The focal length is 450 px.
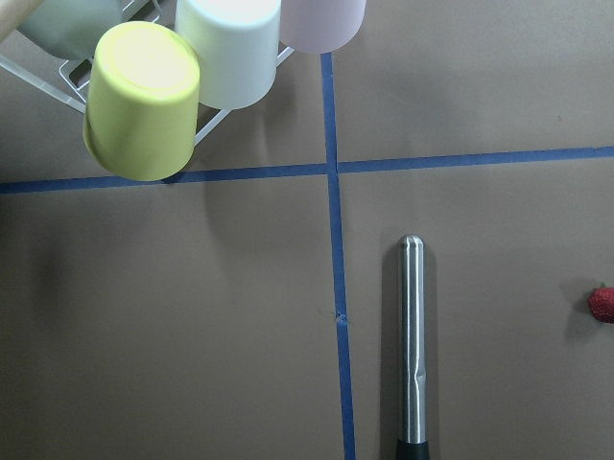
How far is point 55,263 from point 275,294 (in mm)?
200

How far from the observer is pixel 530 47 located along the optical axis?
399mm

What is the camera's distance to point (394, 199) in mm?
396

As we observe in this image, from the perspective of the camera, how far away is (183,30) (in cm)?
26.4

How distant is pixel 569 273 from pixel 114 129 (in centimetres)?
38.0

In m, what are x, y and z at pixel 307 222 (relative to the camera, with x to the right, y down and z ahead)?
(0.000, -0.009, 0.397)

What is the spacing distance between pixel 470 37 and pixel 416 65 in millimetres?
55

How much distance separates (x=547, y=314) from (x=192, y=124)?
1.097 ft

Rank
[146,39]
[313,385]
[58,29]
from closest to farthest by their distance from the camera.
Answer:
[146,39]
[58,29]
[313,385]

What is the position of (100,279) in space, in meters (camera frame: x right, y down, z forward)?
(-0.185, 0.042, 0.398)

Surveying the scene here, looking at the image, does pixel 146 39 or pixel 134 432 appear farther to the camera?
pixel 134 432

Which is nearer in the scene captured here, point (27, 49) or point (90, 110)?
point (90, 110)

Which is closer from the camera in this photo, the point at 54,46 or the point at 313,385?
the point at 54,46

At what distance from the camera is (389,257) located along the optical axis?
395mm

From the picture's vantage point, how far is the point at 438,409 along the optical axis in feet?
1.280

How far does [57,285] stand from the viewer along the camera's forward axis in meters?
0.398

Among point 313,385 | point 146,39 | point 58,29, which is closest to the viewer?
point 146,39

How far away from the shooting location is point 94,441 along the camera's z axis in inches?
15.50

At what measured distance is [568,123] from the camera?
396 millimetres

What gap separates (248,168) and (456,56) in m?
0.211

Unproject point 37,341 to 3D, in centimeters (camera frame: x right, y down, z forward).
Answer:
(-24.1, 9.7, 39.7)

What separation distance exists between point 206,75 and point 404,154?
0.192 m

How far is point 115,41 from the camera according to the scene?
0.246 metres
